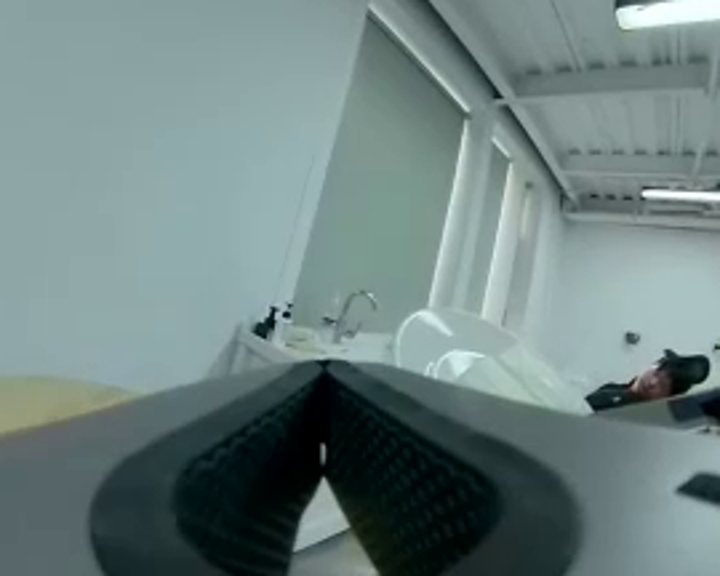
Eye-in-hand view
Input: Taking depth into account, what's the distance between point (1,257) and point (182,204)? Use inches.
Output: 22.1
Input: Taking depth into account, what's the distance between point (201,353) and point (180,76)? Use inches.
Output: 37.5
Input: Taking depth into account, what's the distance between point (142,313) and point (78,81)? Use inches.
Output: 28.6
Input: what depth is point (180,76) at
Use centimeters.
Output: 107.0
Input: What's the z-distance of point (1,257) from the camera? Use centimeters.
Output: 83.3
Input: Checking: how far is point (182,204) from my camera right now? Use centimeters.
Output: 120.3
